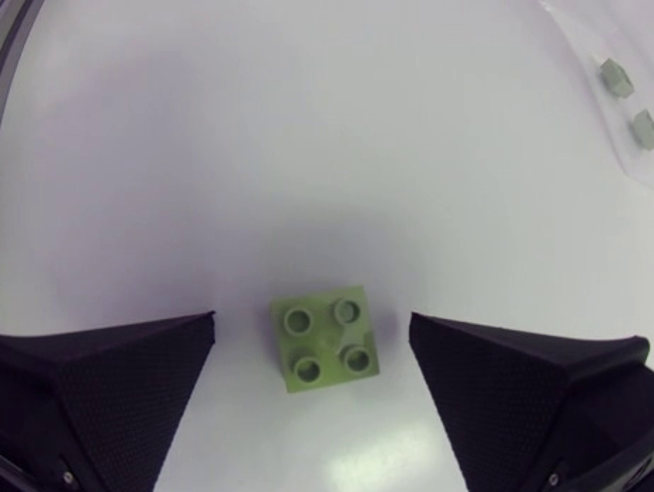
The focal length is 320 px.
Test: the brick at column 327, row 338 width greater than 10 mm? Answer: yes
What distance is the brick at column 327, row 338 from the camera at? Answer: approximately 10.3 cm
